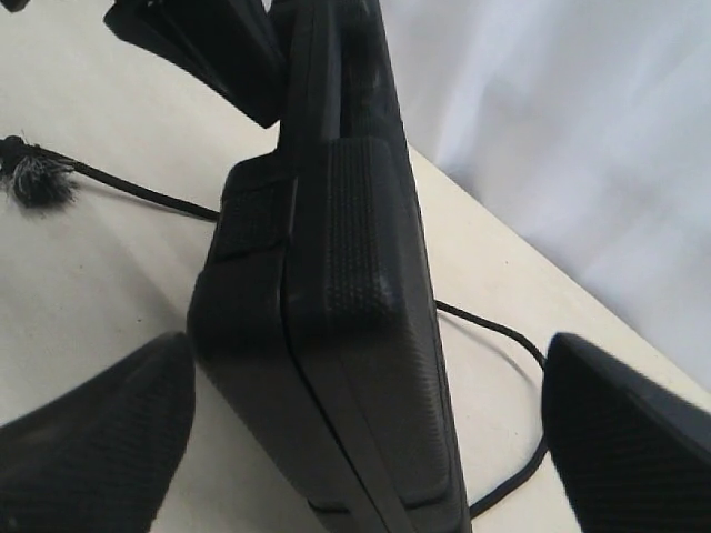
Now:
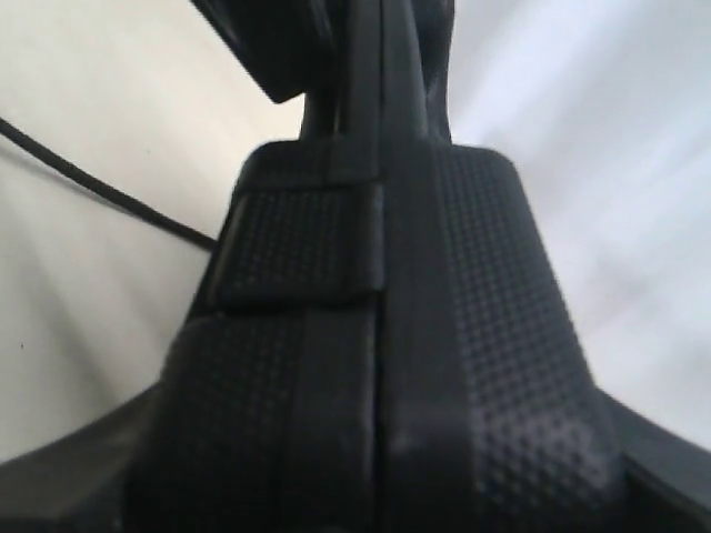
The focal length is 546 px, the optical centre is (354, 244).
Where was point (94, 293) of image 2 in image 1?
[179, 278]
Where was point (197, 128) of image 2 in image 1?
[231, 134]
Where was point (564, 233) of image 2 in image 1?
[571, 158]
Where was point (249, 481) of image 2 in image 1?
on the gripper
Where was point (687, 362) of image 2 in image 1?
[700, 253]
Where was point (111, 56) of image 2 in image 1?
[153, 90]
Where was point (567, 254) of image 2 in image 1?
[576, 177]
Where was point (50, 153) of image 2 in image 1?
[125, 181]
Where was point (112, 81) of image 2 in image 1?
[158, 111]
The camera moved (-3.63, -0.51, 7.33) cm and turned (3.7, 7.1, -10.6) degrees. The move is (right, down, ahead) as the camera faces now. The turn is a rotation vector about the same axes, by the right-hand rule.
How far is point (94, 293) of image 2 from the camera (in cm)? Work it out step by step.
In image 1: (179, 278)
Lens distortion: small
Without the rotation = (179, 278) rotated by (-3.7, -7.1, 10.6) degrees = (93, 275)
Parallax in y = 275 - 293 = -18 px
Pixels from centre = 275 - 244 = 31 px
Depth = (focal length * move down - pixels from centre * move ahead) / parallax = (546 * (-0.51) - 31 * 7.33) / (-18) = (-278.46 - 227.23) / (-18) = -505.69 / (-18) = 28.1 cm
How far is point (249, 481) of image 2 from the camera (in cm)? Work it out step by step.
In image 1: it moves with the camera, so can't triangulate
Estimated depth ≈ 6.0 cm
